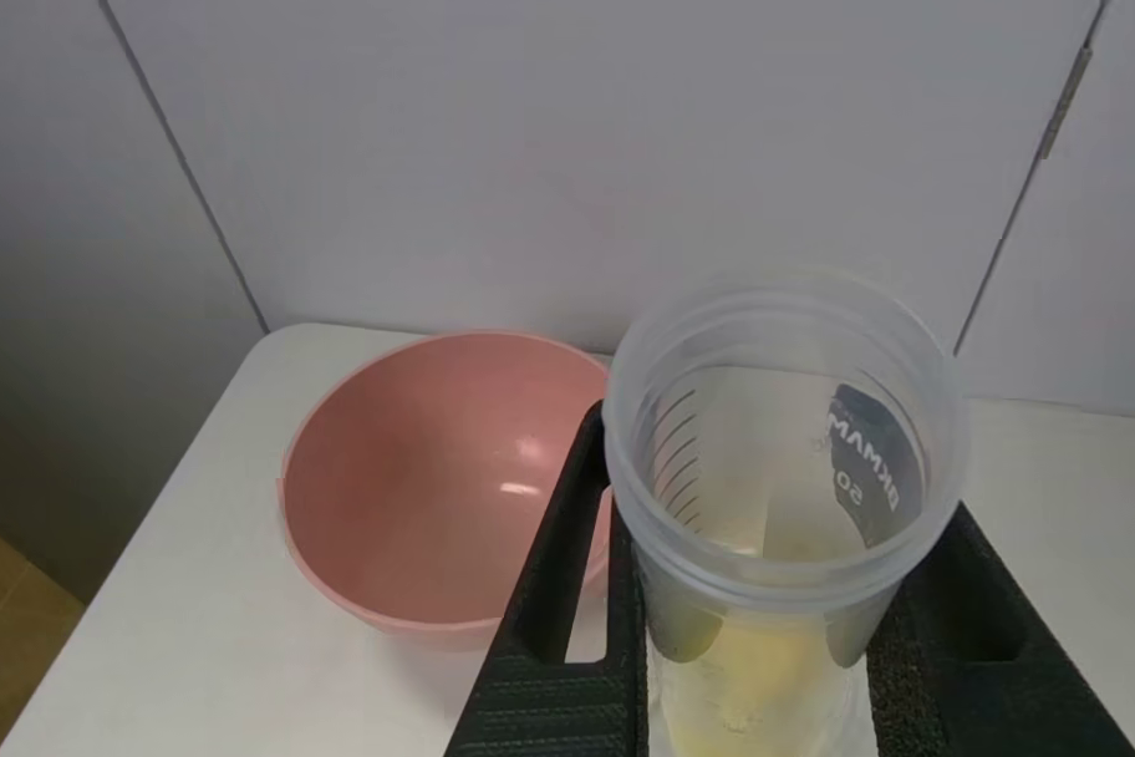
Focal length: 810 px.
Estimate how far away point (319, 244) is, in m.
0.43
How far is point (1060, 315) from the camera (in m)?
0.41
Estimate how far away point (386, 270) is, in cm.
43.9
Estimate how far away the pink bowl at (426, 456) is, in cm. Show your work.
Actual size ~ 13.7 cm
Opposite edges: (356, 615), (487, 332)
Apparent size = sqrt((487 - 356)**2 + (615 - 332)**2) = 312 px
Distance from the camera = focal length * actual size / apparent size = 810 * 13.7 / 312 = 35.6 cm
